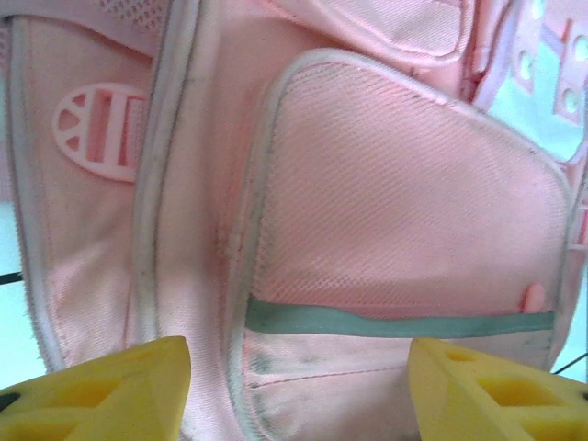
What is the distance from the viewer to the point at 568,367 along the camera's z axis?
1.206 feet

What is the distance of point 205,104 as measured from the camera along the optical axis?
4.47 inches

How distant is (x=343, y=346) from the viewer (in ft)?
0.43

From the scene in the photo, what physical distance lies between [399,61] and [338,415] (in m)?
0.14

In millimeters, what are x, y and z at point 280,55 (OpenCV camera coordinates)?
(-4, -58, 127)

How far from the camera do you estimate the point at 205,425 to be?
0.397 ft

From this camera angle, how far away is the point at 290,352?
0.12m

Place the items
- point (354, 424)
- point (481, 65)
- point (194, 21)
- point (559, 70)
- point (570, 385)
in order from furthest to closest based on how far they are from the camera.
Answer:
point (559, 70) > point (481, 65) > point (354, 424) > point (194, 21) > point (570, 385)

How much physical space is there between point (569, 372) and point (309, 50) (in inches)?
16.79

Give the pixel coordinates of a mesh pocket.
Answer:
(404, 184)

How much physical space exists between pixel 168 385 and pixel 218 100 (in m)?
0.08

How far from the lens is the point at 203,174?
4.53 inches

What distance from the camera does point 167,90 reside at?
0.11 metres

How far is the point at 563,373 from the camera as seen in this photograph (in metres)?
0.36

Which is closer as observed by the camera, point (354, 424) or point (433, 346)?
point (433, 346)

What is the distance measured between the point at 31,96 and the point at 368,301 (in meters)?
0.13

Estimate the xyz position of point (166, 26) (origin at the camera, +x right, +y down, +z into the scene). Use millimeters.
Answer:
(-38, -60, 110)

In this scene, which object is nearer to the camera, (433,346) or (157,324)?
(433,346)
